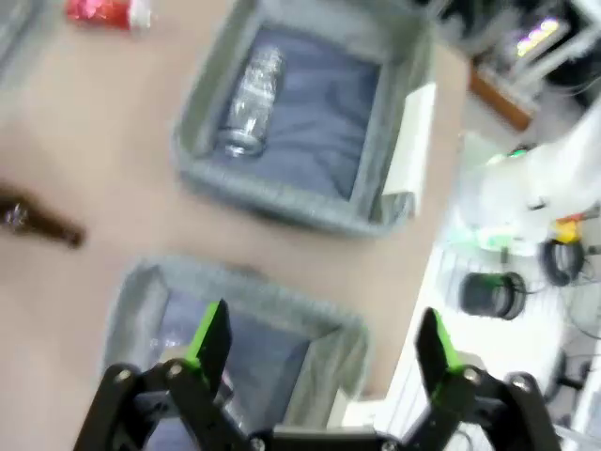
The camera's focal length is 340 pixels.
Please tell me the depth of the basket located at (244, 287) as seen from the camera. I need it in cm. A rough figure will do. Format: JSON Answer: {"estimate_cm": 27}
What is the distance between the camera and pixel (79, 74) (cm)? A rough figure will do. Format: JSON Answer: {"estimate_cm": 35}
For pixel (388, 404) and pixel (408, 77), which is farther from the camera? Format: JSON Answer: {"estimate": "pixel (388, 404)"}
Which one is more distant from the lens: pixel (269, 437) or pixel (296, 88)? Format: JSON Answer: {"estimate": "pixel (296, 88)"}
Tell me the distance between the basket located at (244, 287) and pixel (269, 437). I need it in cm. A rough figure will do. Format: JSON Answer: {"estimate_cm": 19}
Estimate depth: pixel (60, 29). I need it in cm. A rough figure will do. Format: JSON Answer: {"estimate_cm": 35}
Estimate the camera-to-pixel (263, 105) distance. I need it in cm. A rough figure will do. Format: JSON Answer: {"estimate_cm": 34}
